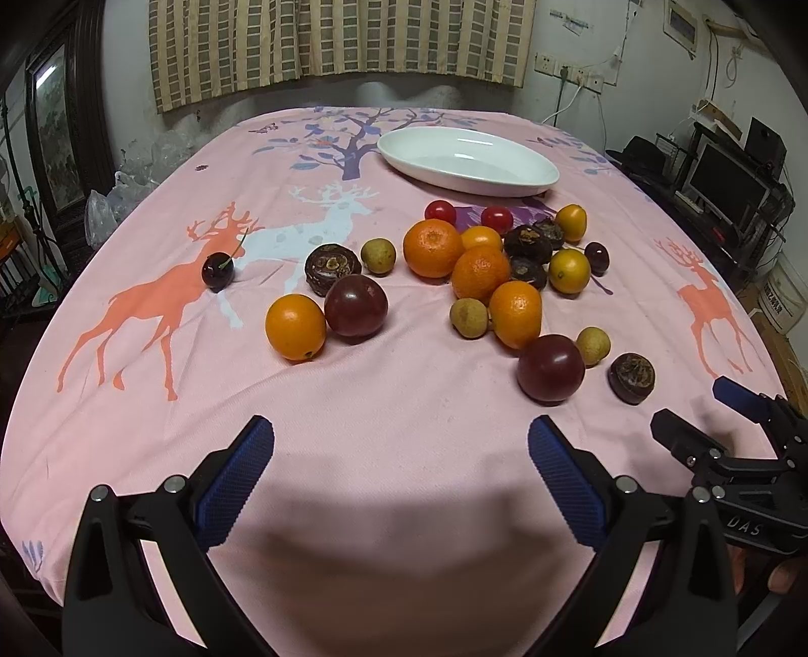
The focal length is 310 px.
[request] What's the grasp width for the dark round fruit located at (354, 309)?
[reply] around 38 mm
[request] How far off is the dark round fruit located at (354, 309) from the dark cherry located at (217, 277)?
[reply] around 125 mm
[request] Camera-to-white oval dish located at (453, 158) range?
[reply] around 411 mm
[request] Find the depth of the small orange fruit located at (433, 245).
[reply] around 216 mm
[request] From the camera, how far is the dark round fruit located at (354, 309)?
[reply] around 178 mm
